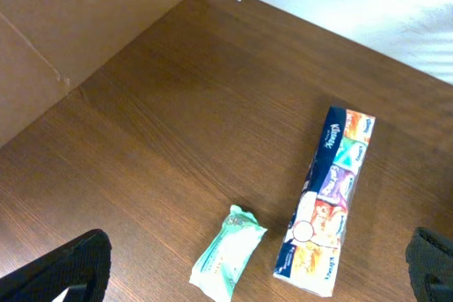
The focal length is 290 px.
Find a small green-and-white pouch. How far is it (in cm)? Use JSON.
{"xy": [227, 254], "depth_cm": 37.0}
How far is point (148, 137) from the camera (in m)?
0.502
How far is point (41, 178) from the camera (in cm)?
47.0
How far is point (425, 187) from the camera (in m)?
0.451
